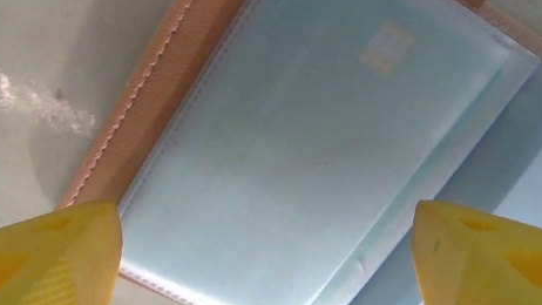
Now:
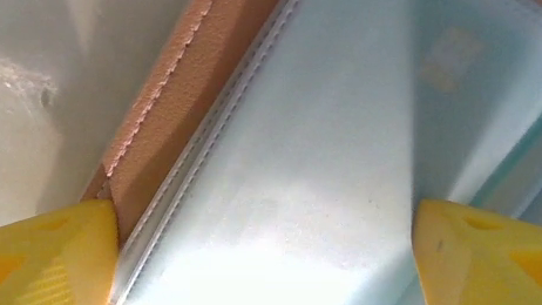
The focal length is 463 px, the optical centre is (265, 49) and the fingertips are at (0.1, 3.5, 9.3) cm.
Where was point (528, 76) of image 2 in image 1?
[455, 69]
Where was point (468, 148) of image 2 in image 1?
[409, 129]
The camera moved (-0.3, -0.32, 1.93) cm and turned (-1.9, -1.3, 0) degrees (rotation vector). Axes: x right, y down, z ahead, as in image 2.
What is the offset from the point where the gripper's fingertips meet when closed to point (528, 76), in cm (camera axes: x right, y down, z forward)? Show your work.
Same point in image 1: (455, 69)
Lens distortion: small
Corrected for the turn = (455, 69) rotated by (1.9, 1.3, 0) degrees = (467, 54)
Parallax in x = 467 - 528 = -61 px
Pixels from centre = 467 - 265 = 202 px
Depth = (focal length * move right - pixels from centre * move ahead) / parallax = (463 * (-0.3) - 202 * 1.93) / (-61) = (-138.9 - 389.86) / (-61) = -528.76 / (-61) = 8.7 cm
Right of the camera = (x - centre x) * depth / focal length = (528 - 265) * 8.7 / 463 = 4.9 cm
Down from the camera = (y - centre y) * depth / focal length = (76 - 49) * 8.7 / 463 = 0.5 cm
From the fingertips = (right, down, depth) - fingertips = (4.9, 0.5, 8.7) - (0.1, 3.5, 9.3) = (4.8, -3.0, -0.6) cm
Between the fingers? no
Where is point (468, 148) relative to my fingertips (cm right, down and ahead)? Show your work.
Same point in image 1: (409, 129)
Lens distortion: small
Corrected for the turn = (409, 129) rotated by (1.9, 1.3, 0) degrees = (420, 114)
Parallax in x = 420 - 468 = -48 px
Pixels from centre = 420 - 265 = 155 px
Depth = (focal length * move right - pixels from centre * move ahead) / parallax = (463 * (-0.3) - 155 * 1.93) / (-48) = (-138.9 - 299.15) / (-48) = -438.05 / (-48) = 9.1 cm
Right of the camera = (x - centre x) * depth / focal length = (468 - 265) * 9.1 / 463 = 4.0 cm
Down from the camera = (y - centre y) * depth / focal length = (148 - 49) * 9.1 / 463 = 1.9 cm
From the fingertips = (right, down, depth) - fingertips = (4.0, 1.9, 9.1) - (0.1, 3.5, 9.3) = (3.9, -1.6, -0.2) cm
Between the fingers? maybe
